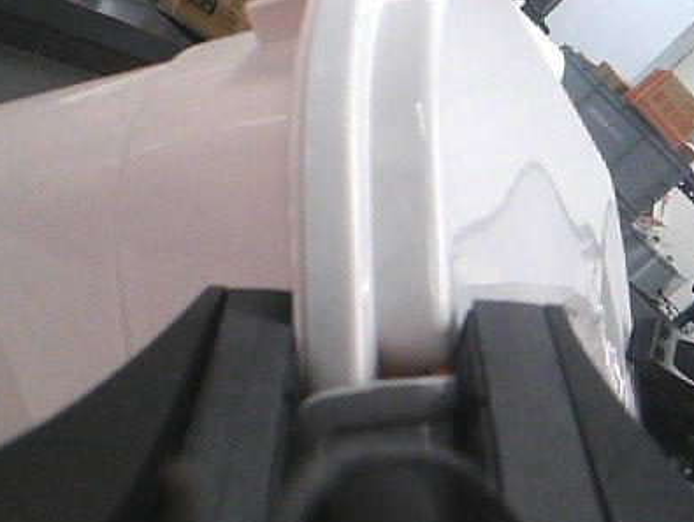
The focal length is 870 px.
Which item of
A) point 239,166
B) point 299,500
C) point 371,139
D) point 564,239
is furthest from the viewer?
point 564,239

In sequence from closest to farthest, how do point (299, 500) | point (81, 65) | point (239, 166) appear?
point (299, 500) → point (239, 166) → point (81, 65)

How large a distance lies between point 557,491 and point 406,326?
0.033 meters

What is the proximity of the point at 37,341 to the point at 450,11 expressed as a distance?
9.2 centimetres

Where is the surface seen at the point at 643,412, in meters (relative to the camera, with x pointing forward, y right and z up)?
(0.426, 0.143, -0.072)

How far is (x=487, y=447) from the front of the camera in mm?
85

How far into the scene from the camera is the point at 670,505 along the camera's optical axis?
0.252ft

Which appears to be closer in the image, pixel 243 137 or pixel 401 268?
pixel 401 268

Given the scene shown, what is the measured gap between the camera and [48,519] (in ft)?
0.222

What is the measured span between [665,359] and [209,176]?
314 millimetres

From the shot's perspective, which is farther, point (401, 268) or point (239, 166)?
point (239, 166)

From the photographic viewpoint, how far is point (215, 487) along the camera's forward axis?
0.080 metres

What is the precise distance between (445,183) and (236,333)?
0.111 feet

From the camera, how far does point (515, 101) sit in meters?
0.156

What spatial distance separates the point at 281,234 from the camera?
132 millimetres

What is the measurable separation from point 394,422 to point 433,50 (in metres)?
0.053

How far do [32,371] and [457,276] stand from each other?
85mm

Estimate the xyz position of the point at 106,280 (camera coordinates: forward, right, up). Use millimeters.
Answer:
(152, -42, -3)

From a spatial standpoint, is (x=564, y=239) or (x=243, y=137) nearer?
(x=243, y=137)

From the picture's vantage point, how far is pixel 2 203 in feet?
0.546

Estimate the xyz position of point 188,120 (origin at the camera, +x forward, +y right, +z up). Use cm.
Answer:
(15.0, -2.8, 2.5)

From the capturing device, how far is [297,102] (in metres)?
0.114

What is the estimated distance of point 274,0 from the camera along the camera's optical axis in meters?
0.158
